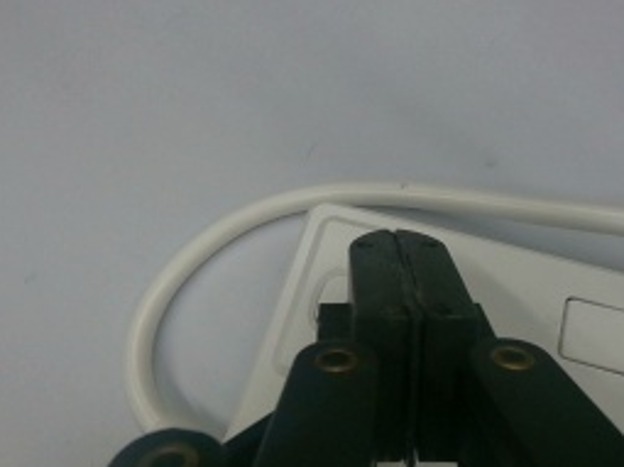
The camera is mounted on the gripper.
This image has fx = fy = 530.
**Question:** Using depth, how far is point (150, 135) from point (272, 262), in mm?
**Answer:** 62

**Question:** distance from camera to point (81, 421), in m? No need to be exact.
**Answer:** 0.14

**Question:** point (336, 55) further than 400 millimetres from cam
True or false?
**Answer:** false

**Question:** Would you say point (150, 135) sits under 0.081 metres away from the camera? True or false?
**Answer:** false

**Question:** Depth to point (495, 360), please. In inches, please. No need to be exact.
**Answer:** 3

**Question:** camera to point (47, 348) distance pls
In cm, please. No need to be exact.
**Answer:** 15

